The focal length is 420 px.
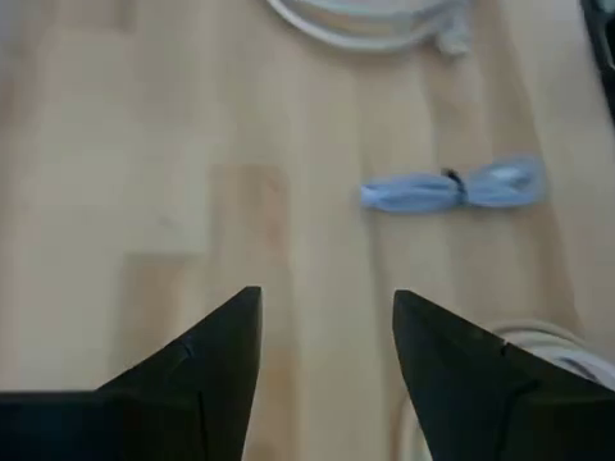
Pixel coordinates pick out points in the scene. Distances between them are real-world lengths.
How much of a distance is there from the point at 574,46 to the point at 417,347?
0.354 metres

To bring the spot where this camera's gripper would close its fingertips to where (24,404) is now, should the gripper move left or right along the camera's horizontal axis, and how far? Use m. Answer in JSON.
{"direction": "left", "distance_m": 0.030}

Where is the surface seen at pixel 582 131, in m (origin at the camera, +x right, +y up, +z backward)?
(0.203, 0.073, -0.313)

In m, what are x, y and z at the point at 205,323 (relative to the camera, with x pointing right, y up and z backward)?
(-0.021, -0.019, -0.083)

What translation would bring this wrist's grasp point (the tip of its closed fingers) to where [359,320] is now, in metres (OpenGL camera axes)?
(0.023, -0.030, -0.123)

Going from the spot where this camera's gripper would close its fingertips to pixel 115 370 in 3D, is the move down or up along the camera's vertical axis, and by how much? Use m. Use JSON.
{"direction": "down", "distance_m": 0.047}

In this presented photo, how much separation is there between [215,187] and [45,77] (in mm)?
113

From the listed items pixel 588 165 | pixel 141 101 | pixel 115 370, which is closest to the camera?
pixel 115 370

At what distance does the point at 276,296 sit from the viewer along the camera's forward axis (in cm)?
22.4

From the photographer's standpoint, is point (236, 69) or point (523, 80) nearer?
point (236, 69)

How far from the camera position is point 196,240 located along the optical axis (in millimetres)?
221

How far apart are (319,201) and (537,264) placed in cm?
14.9

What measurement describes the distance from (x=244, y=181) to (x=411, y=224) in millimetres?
105

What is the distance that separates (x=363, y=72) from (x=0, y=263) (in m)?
0.238

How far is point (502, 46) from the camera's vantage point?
0.317 meters

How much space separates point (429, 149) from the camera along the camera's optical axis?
27.6 cm

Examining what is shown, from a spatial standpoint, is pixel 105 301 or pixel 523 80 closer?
pixel 105 301

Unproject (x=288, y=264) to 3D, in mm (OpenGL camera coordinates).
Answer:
(-11, -19, -231)

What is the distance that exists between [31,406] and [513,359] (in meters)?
0.068

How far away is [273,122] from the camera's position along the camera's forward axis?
9.92 inches

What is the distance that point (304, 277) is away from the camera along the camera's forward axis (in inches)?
9.10

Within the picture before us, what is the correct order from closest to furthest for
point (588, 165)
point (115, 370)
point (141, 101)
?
point (115, 370), point (141, 101), point (588, 165)

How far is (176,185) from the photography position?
0.226m

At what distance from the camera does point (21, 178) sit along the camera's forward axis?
0.678 ft

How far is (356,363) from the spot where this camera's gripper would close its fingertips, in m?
0.129

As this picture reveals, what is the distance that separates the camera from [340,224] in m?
0.245

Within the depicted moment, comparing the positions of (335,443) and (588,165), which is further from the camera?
(588,165)
